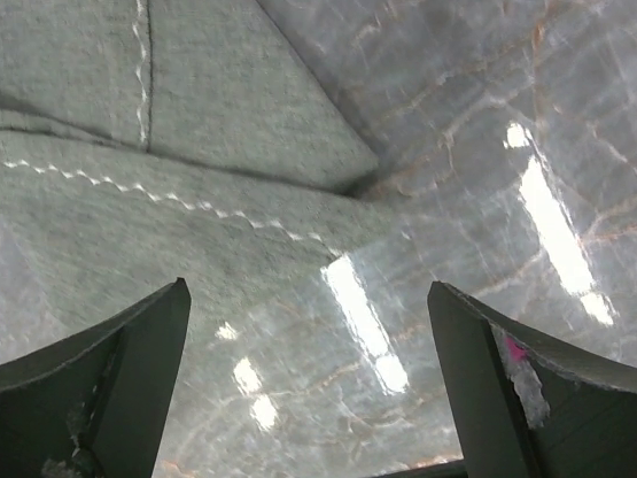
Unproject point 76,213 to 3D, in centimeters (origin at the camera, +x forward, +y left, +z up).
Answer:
(29.1, 15.9, 1.7)

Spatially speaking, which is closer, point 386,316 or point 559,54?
point 559,54

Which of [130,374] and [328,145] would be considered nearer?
[130,374]

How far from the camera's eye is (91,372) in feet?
0.28

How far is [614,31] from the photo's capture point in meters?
0.18

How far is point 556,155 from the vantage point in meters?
0.20

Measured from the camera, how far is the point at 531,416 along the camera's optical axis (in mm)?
83

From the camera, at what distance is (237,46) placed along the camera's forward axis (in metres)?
0.23

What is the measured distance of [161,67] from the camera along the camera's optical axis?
24.8cm

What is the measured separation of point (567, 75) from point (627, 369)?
15.5cm

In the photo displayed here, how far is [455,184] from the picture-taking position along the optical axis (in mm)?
216

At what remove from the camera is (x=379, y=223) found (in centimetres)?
21.1

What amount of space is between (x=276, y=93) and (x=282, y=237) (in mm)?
74

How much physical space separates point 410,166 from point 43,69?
232mm

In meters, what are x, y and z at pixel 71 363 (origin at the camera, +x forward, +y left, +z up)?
(0.082, 0.046, -0.023)

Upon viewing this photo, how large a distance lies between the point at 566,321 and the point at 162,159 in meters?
0.23

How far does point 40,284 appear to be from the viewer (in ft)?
1.02

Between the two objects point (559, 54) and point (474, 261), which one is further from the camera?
point (474, 261)

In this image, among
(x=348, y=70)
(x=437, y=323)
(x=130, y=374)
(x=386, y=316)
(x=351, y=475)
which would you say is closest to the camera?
(x=130, y=374)

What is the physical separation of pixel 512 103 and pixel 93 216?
0.25 metres

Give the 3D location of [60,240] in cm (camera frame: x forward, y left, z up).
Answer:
(30.1, 17.6, -0.1)

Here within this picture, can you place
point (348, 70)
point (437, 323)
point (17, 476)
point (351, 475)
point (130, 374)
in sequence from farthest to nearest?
1. point (351, 475)
2. point (348, 70)
3. point (437, 323)
4. point (130, 374)
5. point (17, 476)

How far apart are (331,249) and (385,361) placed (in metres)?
0.08
